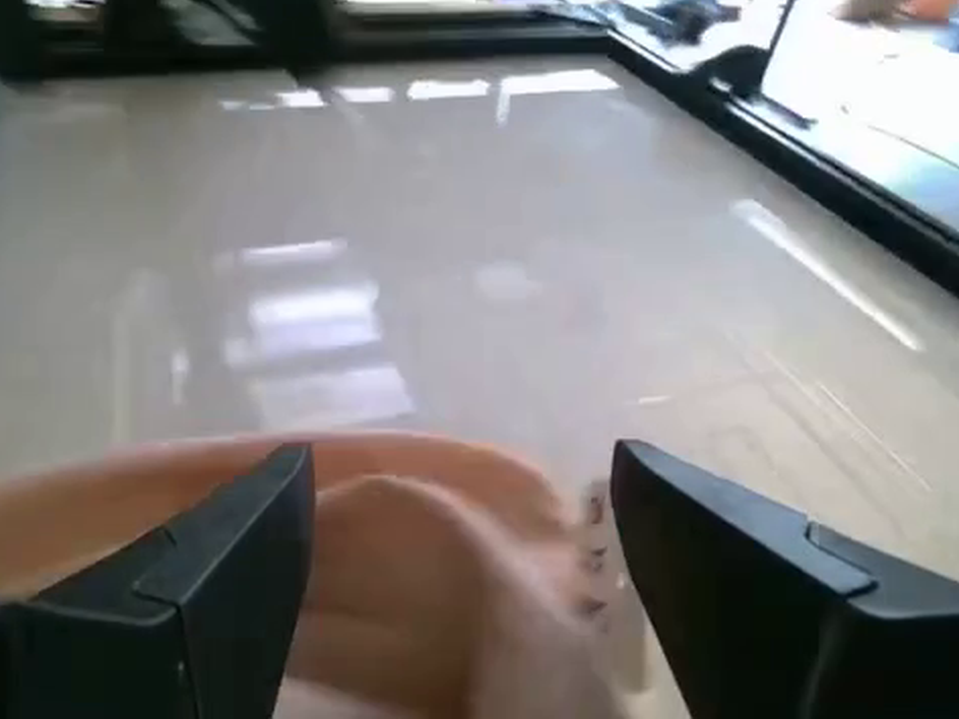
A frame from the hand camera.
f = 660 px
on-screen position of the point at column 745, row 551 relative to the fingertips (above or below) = below
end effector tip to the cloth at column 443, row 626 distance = 6.9 cm
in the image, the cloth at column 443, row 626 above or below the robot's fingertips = below
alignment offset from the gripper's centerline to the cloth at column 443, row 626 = 0.2 cm to the left, 6.2 cm down
